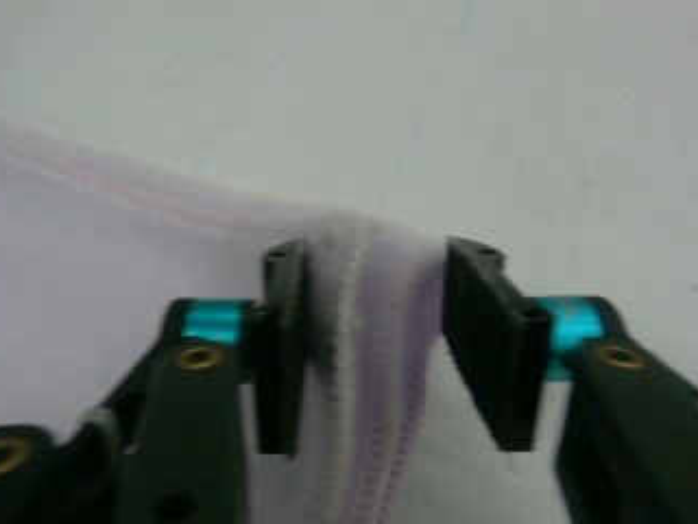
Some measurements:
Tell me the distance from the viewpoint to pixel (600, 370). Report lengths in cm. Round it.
Around 7 cm.
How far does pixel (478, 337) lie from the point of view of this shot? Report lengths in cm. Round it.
Around 9 cm.
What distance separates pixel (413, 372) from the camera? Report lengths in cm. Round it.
Around 11 cm.
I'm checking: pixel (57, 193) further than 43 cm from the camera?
No.
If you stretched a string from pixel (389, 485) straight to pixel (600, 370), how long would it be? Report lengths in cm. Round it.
Around 5 cm.
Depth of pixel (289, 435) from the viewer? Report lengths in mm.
Around 79 mm.
